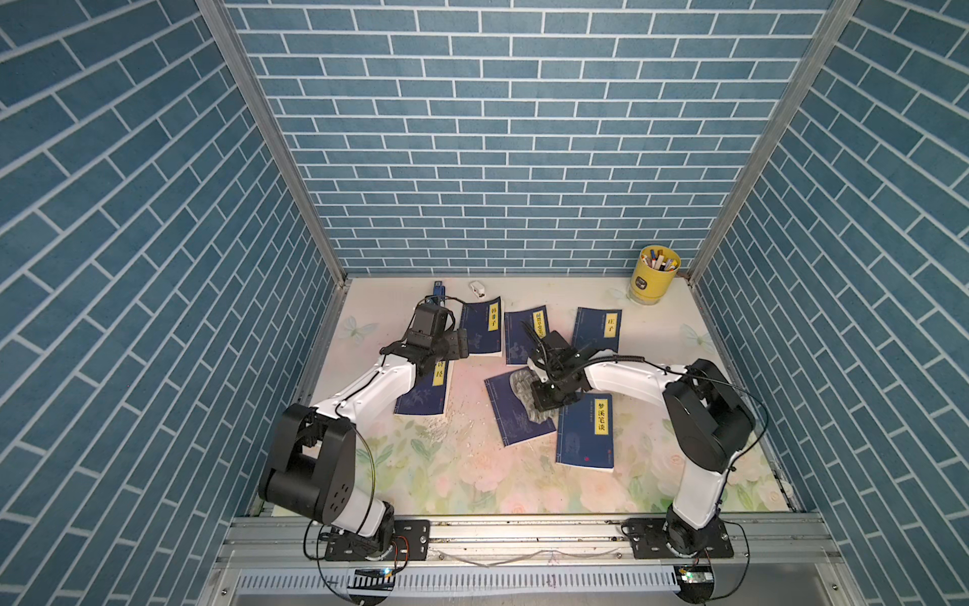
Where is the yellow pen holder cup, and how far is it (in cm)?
(652, 279), 108.7 cm
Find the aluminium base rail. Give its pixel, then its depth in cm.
(530, 562), 72.9 cm
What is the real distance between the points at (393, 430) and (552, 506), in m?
0.41
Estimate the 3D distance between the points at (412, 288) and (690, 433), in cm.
92.3
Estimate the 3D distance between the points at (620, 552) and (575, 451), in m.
0.21
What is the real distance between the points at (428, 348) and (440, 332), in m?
0.04
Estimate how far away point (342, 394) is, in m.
0.51
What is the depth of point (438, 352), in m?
0.75
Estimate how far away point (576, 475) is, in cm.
84.0
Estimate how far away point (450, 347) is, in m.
0.82
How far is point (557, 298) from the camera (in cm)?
118.9
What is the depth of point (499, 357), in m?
1.03
